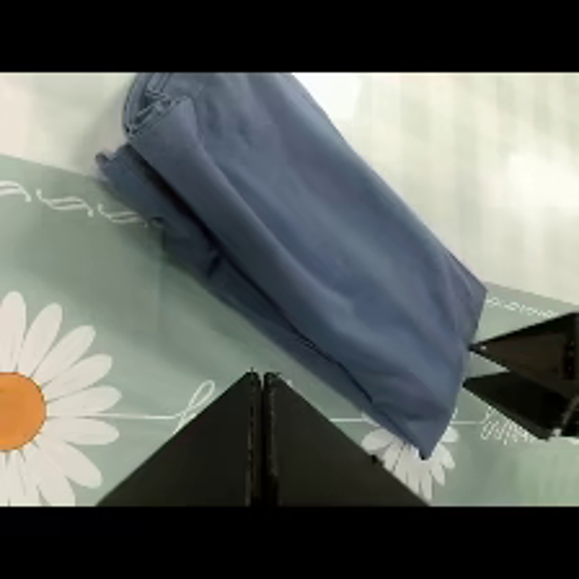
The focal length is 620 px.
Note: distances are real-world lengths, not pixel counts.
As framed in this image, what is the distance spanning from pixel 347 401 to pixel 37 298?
0.24 meters

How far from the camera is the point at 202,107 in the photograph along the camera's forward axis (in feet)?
1.29

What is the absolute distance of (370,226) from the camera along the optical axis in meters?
0.47

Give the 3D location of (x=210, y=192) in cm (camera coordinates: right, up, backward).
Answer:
(-3.5, 6.4, -37.0)

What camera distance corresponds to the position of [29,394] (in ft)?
1.05

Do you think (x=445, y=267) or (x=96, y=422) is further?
(x=445, y=267)

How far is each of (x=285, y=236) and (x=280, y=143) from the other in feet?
0.22

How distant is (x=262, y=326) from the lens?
42.0 centimetres

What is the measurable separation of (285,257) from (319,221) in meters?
0.06

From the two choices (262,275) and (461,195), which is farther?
(461,195)

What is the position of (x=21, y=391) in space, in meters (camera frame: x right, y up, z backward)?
(-0.126, -0.047, -0.317)

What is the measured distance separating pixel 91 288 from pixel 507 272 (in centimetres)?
44.4

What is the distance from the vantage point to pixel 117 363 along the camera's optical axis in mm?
352

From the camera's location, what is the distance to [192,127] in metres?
0.37

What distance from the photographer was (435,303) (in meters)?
0.51

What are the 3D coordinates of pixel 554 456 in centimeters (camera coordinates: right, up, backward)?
(29.3, -16.1, -63.8)

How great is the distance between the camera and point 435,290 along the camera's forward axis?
0.51m

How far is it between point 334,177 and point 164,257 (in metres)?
0.15

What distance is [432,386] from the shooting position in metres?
0.48

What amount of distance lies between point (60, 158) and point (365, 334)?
0.760 ft

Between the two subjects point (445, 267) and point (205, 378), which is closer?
point (205, 378)
